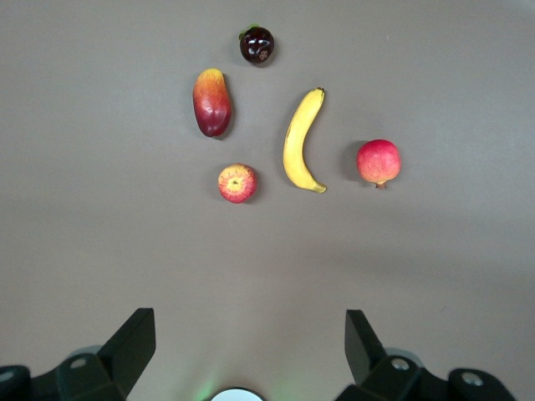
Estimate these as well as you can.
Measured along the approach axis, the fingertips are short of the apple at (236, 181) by 42.7 cm.
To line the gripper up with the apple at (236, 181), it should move 5.0 cm left and 6.5 cm up.
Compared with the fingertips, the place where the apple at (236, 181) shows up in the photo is higher.
